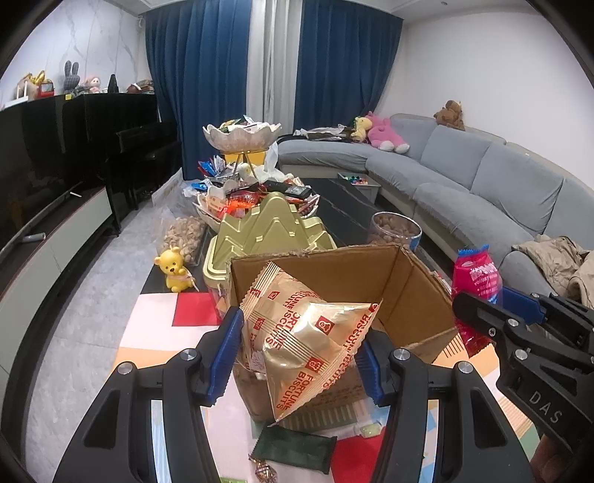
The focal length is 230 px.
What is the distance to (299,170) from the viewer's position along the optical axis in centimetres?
183.5

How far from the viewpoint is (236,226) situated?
0.315 meters

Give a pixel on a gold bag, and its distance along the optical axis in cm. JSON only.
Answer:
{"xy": [304, 342], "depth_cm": 8.3}

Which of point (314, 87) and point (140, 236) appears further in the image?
point (314, 87)

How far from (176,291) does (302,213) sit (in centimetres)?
30.6

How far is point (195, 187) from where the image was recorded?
669 mm

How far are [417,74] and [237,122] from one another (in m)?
2.731

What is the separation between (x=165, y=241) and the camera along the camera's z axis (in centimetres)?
43.3

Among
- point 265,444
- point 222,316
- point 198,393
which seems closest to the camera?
point 198,393

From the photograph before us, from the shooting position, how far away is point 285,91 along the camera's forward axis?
208.0 centimetres

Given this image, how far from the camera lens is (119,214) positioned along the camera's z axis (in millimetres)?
1458

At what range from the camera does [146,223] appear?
1.499m

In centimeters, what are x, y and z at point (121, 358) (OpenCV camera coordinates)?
(-28.6, 17.6, 26.7)

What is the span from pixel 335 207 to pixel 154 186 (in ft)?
5.490

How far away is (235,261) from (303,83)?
8.575 feet

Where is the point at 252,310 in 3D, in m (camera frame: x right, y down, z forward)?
(-0.021, 0.030, 0.113)

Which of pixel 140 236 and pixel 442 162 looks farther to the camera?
pixel 442 162

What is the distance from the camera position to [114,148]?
3.430 feet
